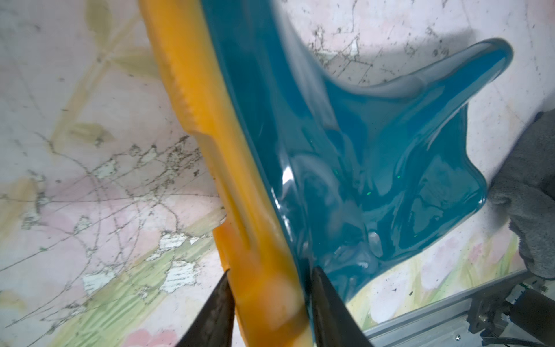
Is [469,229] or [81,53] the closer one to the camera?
[81,53]

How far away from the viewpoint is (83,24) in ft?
0.34

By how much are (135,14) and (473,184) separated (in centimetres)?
35.6

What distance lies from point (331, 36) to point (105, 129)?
0.16 metres

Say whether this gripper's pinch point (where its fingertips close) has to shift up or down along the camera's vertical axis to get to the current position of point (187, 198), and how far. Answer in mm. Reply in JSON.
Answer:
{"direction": "up", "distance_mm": 31}

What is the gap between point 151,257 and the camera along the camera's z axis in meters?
0.14

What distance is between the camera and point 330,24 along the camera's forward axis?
0.14 meters

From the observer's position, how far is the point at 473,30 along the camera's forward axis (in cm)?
18.6

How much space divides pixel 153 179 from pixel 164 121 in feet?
0.12

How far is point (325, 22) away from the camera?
0.465ft

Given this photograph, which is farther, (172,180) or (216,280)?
(216,280)

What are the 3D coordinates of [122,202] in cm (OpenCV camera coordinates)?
(-10.0, 2.1, 12.9)

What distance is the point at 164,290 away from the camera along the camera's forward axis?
0.15m

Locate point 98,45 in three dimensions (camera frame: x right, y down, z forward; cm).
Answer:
(-9.7, -6.4, 10.7)

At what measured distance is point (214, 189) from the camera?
0.14 metres

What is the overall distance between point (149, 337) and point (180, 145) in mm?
148

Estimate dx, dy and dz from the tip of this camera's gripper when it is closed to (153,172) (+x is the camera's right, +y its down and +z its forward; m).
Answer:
(-0.081, -0.048, 0.035)

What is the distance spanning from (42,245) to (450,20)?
0.35 meters

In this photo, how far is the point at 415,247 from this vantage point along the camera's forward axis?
9.00 inches

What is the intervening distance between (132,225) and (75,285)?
0.05 metres

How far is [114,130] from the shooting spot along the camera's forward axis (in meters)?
0.12

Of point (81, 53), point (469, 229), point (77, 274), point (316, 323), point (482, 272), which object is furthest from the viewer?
point (482, 272)

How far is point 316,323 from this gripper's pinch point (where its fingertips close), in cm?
2.5

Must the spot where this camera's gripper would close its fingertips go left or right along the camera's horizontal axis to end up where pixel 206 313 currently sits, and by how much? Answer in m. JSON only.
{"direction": "left", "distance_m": 0.024}

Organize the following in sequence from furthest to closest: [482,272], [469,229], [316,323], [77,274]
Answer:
[482,272] → [469,229] → [77,274] → [316,323]

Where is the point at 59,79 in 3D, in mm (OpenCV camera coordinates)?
(-116, -46, 106)

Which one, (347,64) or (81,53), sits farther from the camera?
(347,64)
